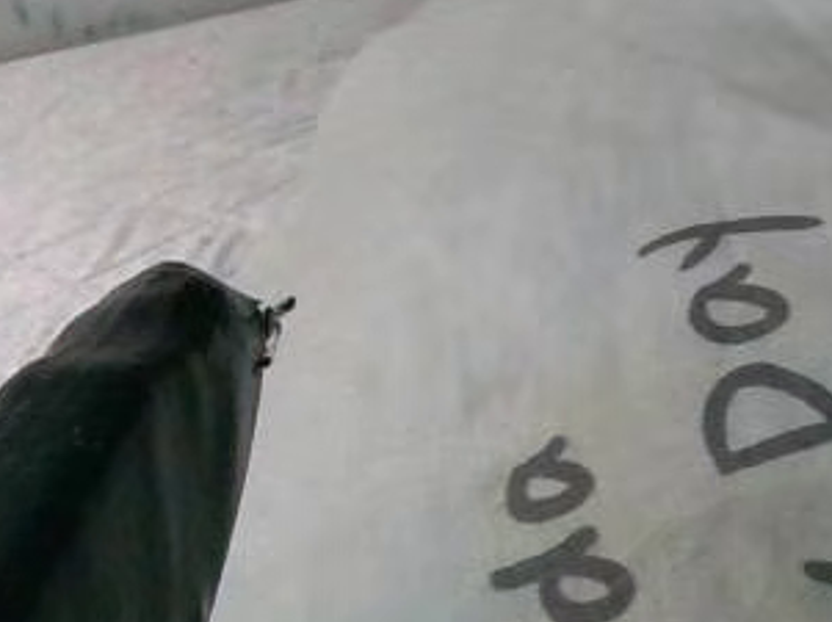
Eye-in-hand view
**Question:** Any idea how wide the lettering at (x=720, y=432) is? Tell me briefly.
**Answer:** A gripper closing on the lettering at (x=720, y=432) needs an opening of about 0.021 meters.

